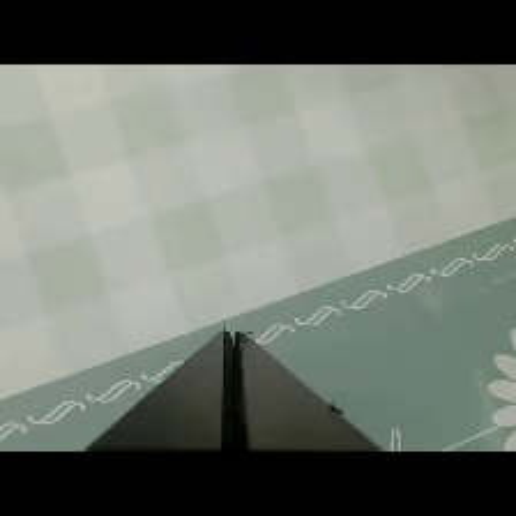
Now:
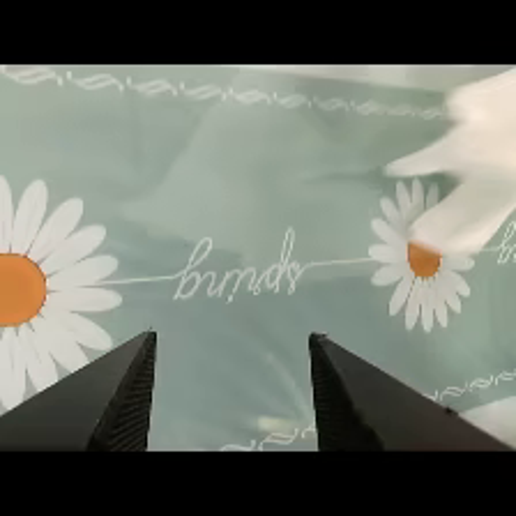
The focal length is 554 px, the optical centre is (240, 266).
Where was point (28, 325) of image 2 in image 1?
out of view
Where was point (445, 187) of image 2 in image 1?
out of view
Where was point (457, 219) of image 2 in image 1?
out of view
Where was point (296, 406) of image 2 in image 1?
out of view
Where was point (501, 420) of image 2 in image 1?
out of view
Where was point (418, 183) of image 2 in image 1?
out of view
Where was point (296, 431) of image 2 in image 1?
out of view
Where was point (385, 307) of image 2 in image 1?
out of view
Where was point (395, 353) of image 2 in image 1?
out of view
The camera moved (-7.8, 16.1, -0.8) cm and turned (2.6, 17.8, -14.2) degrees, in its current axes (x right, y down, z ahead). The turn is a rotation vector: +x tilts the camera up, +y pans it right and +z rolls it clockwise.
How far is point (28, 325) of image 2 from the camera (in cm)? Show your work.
Match in image 1: out of view, so can't triangulate
Estimated depth ≈ 29.0 cm
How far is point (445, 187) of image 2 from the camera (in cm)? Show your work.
Match in image 1: out of view, so can't triangulate
Estimated depth ≈ 45.8 cm
